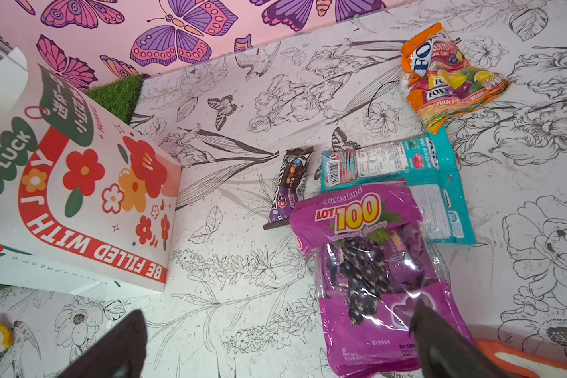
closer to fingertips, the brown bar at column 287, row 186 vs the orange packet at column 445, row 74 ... brown bar
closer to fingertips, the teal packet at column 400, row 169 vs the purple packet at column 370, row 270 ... purple packet
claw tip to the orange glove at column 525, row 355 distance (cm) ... 26
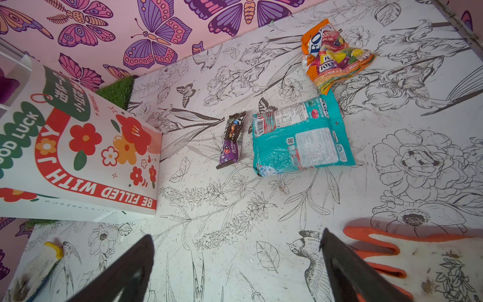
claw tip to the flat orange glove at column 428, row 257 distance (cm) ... 26
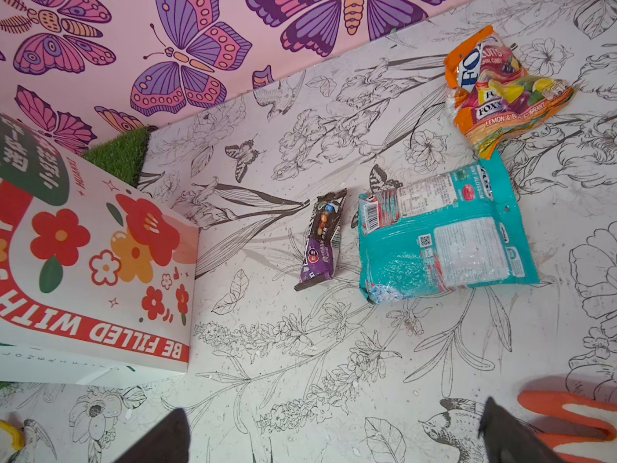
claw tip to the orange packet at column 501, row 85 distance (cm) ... 37
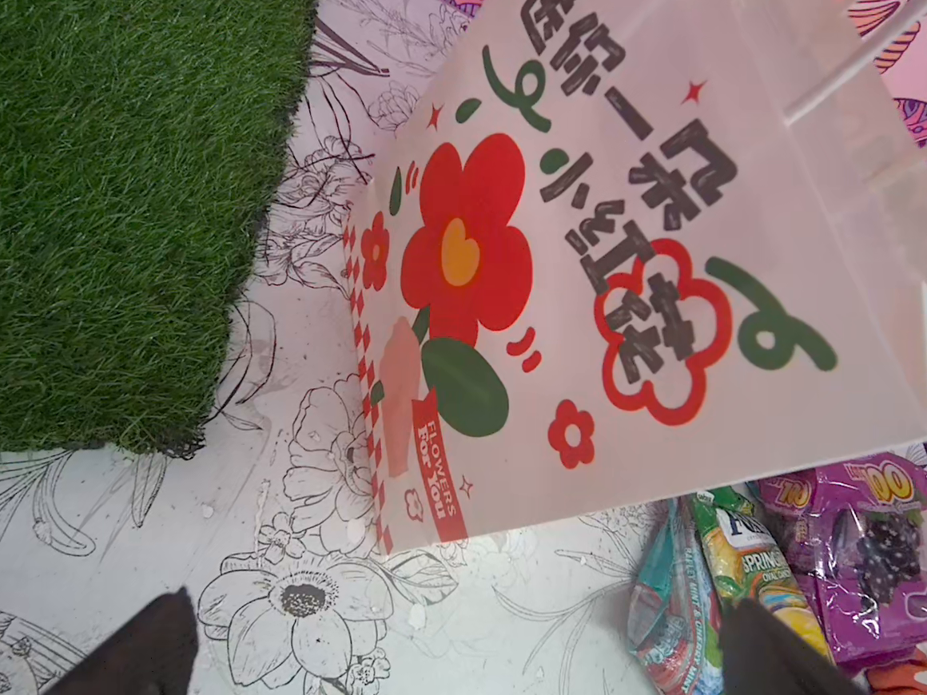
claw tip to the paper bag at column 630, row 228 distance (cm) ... 12
